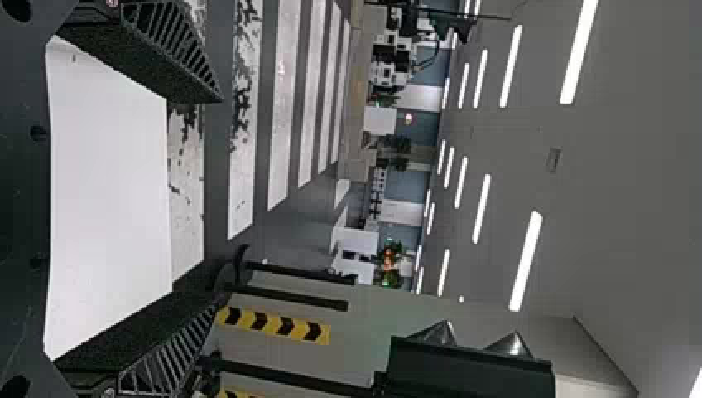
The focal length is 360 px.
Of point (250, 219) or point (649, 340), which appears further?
point (250, 219)

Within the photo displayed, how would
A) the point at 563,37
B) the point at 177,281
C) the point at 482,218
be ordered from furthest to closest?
the point at 482,218
the point at 563,37
the point at 177,281

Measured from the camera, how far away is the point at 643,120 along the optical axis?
244.0 centimetres

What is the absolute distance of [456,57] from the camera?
40.125ft

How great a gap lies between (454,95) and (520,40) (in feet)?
19.859

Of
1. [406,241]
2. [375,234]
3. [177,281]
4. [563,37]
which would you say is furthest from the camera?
[406,241]

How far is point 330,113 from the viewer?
5237mm

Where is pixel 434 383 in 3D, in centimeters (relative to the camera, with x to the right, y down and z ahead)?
(36.6, 82.0, 156.8)

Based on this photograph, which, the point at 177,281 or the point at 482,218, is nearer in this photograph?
the point at 177,281

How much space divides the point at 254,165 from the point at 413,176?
39.868ft

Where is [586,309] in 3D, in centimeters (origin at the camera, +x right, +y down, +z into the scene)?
(183.0, 87.0, 276.4)

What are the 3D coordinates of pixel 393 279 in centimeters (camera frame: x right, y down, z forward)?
(124.8, 244.5, 1070.1)

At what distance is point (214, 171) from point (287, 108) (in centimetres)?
135.8

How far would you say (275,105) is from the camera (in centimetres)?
303.2

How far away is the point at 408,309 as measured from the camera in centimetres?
280.8

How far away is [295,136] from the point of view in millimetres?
3696

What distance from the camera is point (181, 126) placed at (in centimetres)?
177.5

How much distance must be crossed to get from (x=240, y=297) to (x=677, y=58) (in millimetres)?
3262

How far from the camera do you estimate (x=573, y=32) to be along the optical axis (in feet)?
12.132

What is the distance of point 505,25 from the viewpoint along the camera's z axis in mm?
6461

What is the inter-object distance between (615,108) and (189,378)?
359.1 cm

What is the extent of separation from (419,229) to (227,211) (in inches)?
507.42
